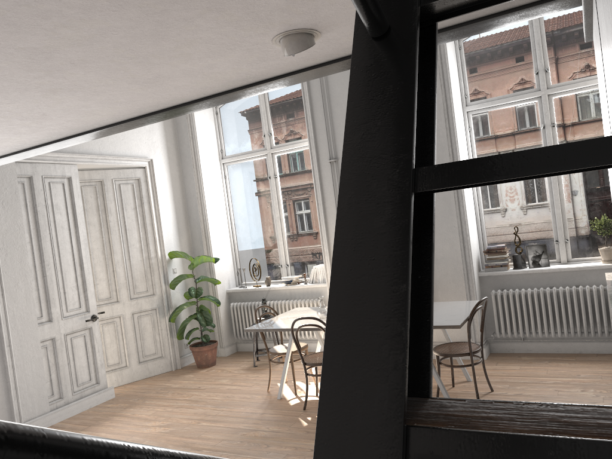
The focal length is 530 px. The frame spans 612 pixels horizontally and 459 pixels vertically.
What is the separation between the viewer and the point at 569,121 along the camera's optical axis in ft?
19.2

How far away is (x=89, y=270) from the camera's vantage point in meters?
6.29

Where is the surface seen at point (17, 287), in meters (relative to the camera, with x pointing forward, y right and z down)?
(5.47, -2.98, 0.55)

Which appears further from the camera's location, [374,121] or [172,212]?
[172,212]

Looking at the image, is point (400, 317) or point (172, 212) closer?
point (400, 317)

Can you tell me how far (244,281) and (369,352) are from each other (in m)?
7.73

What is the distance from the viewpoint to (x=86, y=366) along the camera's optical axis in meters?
6.14

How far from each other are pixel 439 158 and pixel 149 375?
183 inches

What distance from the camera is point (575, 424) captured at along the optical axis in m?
0.40

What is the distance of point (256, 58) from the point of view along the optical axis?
2.10 meters

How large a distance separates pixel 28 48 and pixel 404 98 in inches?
62.6

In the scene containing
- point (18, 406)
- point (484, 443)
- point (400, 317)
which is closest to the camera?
point (484, 443)

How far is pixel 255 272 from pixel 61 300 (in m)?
2.85

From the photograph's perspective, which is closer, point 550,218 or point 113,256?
point 550,218

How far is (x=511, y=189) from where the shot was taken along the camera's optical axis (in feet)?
20.3

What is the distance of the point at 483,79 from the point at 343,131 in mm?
1748

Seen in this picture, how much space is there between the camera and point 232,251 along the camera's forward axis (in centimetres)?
809

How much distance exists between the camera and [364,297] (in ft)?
1.60

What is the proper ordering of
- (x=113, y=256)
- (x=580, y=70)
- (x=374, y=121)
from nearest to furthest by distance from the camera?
(x=374, y=121)
(x=580, y=70)
(x=113, y=256)

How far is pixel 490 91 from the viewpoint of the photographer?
6.20m

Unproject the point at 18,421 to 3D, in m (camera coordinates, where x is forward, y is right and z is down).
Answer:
(5.33, -2.89, 1.88)

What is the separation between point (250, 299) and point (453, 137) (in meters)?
3.69

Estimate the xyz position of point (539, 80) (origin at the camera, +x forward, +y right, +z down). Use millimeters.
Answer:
(5905, 2607, -1706)
